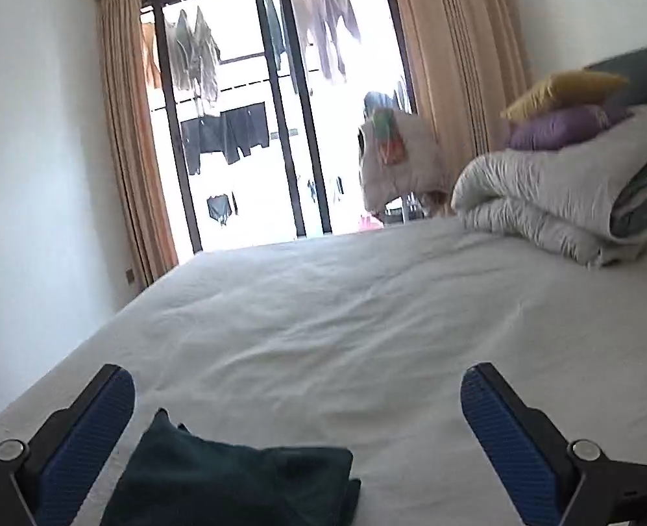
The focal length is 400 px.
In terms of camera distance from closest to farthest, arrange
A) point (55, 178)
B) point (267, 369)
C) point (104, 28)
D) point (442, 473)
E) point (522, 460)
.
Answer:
point (522, 460) < point (442, 473) < point (267, 369) < point (55, 178) < point (104, 28)

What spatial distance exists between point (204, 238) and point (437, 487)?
2.929 meters

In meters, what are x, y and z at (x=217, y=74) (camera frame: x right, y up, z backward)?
(-0.794, 1.443, -2.690)

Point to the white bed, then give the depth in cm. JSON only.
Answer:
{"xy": [361, 319], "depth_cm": 77.5}

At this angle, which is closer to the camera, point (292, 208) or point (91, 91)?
point (91, 91)

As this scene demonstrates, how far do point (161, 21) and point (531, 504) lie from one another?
3339 mm

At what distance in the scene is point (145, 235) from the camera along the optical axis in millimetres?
2543

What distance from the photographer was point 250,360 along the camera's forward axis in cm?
65.8

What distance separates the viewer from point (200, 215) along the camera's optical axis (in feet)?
9.812

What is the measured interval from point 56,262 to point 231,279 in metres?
1.176

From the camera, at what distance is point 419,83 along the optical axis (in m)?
2.591

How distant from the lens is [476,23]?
2.363 meters

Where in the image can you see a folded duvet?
[588, 195]

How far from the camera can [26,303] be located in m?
1.393

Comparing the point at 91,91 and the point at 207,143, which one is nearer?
the point at 91,91

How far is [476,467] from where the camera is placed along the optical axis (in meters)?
0.356

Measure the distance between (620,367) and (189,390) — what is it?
2.216 ft

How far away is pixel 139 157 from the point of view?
2.402m

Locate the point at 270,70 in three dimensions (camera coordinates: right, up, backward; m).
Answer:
(-0.382, 1.458, -2.716)
